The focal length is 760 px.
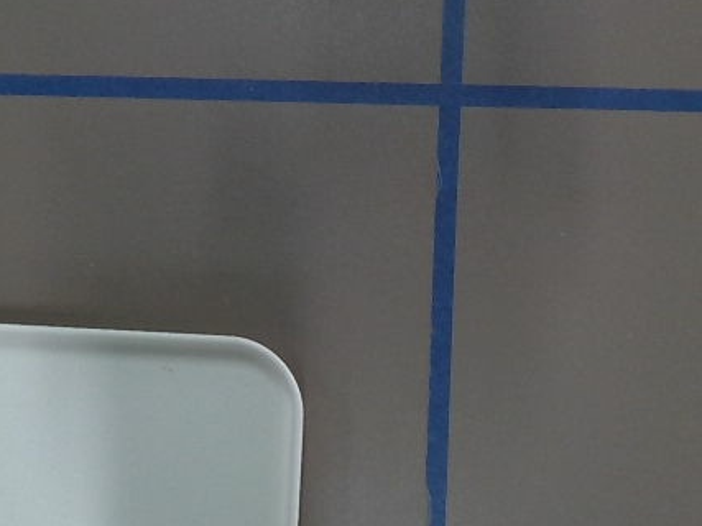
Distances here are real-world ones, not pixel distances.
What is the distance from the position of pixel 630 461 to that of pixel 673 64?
18.5 centimetres

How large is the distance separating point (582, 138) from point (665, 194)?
46mm

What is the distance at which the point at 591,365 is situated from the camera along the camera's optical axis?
0.354m

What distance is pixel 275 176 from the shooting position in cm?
36.1

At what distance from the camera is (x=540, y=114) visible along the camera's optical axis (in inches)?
14.17

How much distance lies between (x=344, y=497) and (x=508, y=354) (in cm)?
10.3

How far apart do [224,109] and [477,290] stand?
147 millimetres

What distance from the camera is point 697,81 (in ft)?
1.177

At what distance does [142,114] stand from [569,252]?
8.36 inches

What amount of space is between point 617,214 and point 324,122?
14.3 cm

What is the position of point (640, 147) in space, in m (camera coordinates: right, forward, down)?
(0.134, 0.358, -0.054)

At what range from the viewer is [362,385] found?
356mm

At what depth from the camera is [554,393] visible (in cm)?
35.4

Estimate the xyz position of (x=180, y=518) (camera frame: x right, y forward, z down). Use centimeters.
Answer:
(-8.1, 35.1, 12.1)

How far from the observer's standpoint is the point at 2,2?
369 mm

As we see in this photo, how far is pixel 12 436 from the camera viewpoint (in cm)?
35.4

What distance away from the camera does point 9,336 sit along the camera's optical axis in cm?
35.4

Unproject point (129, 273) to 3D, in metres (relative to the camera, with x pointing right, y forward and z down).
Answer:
(-0.106, 0.361, 0.005)
